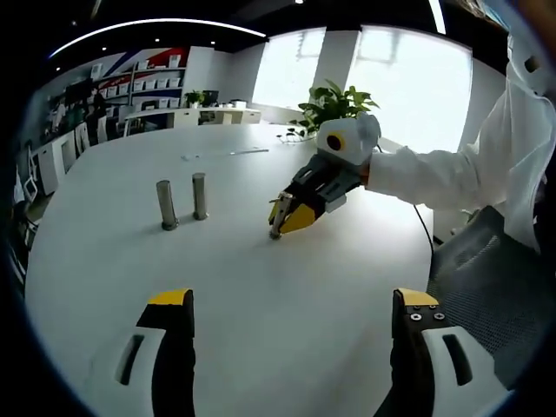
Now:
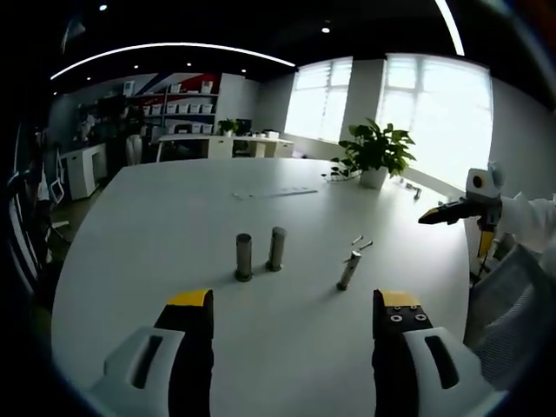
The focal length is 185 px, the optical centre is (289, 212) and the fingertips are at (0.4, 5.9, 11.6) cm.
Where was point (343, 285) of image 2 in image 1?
[276, 234]
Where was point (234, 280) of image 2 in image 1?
[161, 229]
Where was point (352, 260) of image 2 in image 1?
[280, 202]
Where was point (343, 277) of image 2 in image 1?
[272, 221]
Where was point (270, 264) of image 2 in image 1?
[196, 213]
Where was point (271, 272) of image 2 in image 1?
[197, 220]
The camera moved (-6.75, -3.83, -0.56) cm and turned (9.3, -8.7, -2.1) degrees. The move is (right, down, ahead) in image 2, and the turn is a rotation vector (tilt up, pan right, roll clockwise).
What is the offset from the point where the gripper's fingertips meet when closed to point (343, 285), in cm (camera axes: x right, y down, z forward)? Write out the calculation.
Same point in image 1: (276, 234)
Lens distortion: too large to triangulate
Depth ~ 24.1 cm
Right of the camera ~ 7.7 cm
Down from the camera ~ 10.4 cm
Offset = (right, down, depth) - fingertips = (7.7, 10.4, 24.1) - (0.4, 5.9, 11.6) = (7.3, 4.5, 12.5) cm
Between the fingers? no
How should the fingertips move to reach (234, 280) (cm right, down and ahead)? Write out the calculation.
Same point in image 1: (161, 229)
Lens distortion: too large to triangulate
Depth ~ 23.1 cm
Right of the camera ~ -7.5 cm
Down from the camera ~ 9.2 cm
Offset = (right, down, depth) - fingertips = (-7.5, 9.2, 23.1) - (0.4, 5.9, 11.6) = (-7.9, 3.3, 11.5) cm
Between the fingers? no
